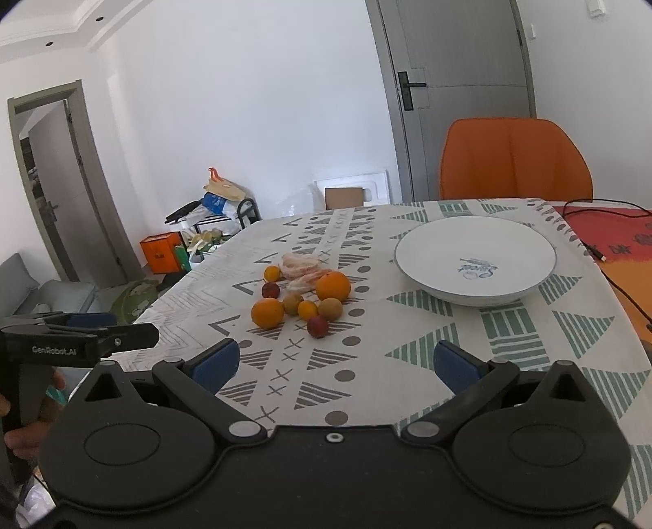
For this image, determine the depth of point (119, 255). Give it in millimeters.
2360mm
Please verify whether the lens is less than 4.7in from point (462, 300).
no
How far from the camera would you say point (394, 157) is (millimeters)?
1672mm
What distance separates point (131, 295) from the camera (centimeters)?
215.8cm
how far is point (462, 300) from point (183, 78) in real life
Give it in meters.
2.290m
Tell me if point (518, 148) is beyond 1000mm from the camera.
no
